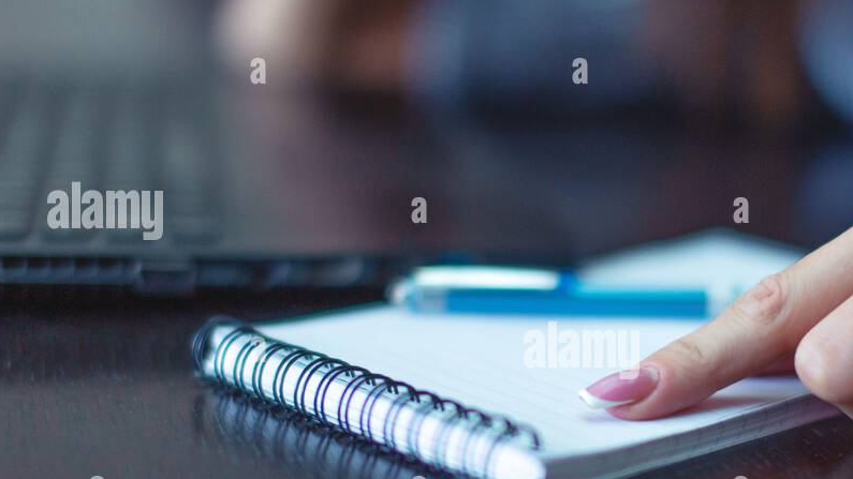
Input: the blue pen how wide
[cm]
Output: 1.2 cm
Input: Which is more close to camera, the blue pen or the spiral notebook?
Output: the spiral notebook
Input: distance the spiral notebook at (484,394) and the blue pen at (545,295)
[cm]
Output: 8.1 cm
